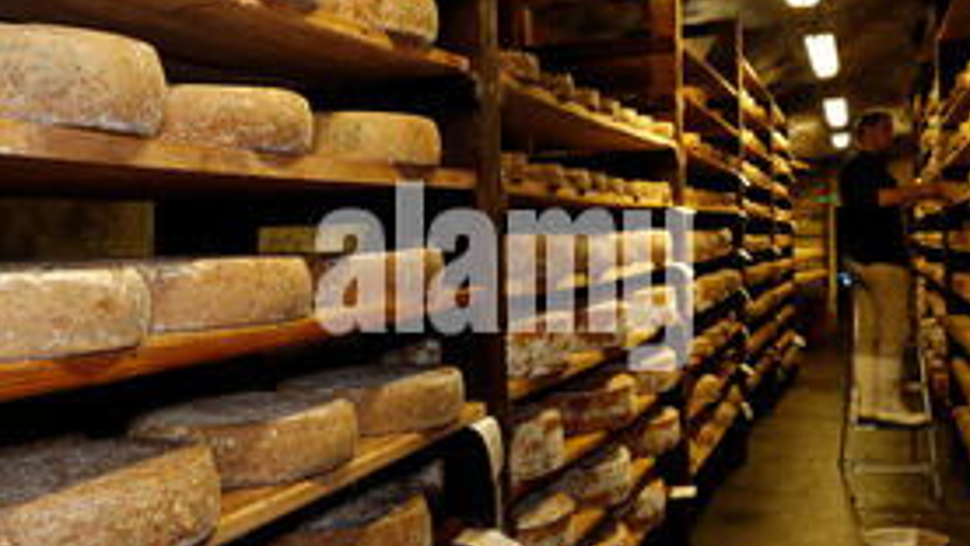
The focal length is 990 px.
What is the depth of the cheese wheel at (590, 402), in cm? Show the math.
Endpoints: (561, 420), (637, 388)
Physical size ≈ 29.3 cm
Apparent size = √((637 − 561)² + (420 − 388)²) = 82 px
Depth = focal length × physical size ÷ apparent size = 990 × 29.3 ÷ 82 = 353.7 cm
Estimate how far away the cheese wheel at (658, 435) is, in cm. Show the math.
Endpoints: (629, 432), (682, 432)
Physical size ≈ 22.8 cm
Apparent size = 682 − 629 = 53 px
Depth = focal length × physical size ÷ apparent size = 990 × 22.8 ÷ 53 = 425.9 cm
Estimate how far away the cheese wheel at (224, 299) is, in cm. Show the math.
Endpoints: (150, 298), (313, 288)
Physical size ≈ 26.5 cm
Apparent size = √((313 − 150)² + (298 − 288)²) = 163 px
Depth = focal length × physical size ÷ apparent size = 990 × 26.5 ÷ 163 = 161.0 cm
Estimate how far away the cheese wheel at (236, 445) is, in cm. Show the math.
Endpoints: (130, 433), (356, 410)
Physical size ≈ 39.6 cm
Apparent size = √((356 − 130)² + (433 − 410)²) = 227 px
Depth = focal length × physical size ÷ apparent size = 990 × 39.6 ÷ 227 = 172.7 cm
